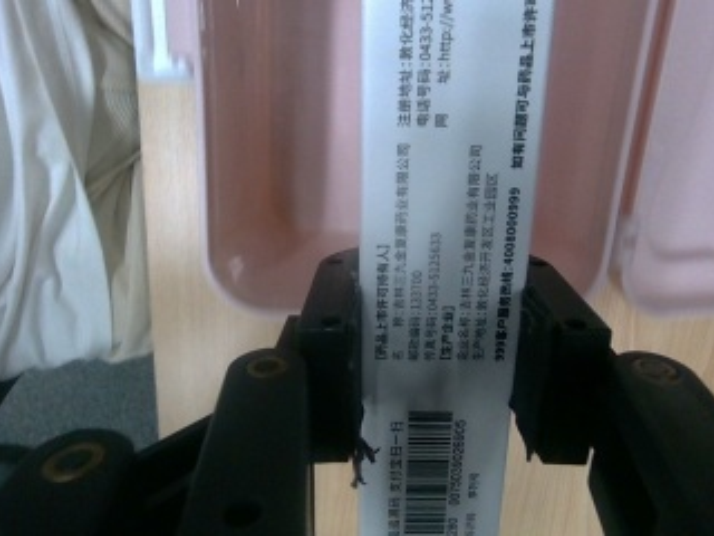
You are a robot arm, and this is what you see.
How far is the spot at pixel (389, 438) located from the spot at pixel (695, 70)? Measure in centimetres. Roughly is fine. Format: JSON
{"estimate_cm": 31}
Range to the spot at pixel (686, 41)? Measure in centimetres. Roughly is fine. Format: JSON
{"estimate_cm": 28}
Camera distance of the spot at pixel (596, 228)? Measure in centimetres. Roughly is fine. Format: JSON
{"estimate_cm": 30}
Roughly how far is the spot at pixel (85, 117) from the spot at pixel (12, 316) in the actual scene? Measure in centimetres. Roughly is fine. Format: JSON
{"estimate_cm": 15}
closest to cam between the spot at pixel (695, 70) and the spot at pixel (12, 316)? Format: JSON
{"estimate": "spot at pixel (695, 70)"}
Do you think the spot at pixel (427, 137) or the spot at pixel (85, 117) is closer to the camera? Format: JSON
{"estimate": "spot at pixel (427, 137)"}
